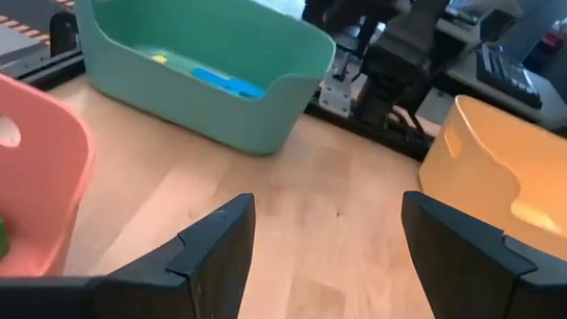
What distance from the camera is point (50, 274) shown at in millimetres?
159

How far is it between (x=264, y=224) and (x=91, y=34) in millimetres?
252

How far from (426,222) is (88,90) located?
402 millimetres

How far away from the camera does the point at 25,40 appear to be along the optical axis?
1894 mm

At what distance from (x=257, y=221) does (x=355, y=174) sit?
6.53 inches

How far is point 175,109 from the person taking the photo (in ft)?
1.20

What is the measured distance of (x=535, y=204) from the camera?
1.629 feet

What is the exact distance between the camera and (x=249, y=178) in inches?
14.21

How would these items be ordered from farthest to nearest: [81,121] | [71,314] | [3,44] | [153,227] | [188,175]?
[3,44], [188,175], [153,227], [81,121], [71,314]

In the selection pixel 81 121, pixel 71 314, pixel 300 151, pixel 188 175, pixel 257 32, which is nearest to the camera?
pixel 71 314

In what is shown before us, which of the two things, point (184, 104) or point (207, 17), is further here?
point (207, 17)

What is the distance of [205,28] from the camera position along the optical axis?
0.48 m

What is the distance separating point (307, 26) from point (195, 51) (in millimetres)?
174

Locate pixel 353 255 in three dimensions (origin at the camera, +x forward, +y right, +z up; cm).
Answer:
(32.5, 6.8, -9.3)

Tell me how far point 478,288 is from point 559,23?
3.96 meters

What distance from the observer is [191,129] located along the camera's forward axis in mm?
390

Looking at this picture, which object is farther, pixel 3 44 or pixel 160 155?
pixel 3 44

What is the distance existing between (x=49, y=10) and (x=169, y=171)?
2548 millimetres

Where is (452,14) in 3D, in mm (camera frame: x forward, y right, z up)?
(827, 427, 368)

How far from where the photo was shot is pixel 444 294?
0.08 meters

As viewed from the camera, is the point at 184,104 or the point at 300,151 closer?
the point at 184,104

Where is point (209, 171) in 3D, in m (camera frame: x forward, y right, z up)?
(0.349, -0.075, -0.012)

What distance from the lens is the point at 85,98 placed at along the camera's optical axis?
0.37m
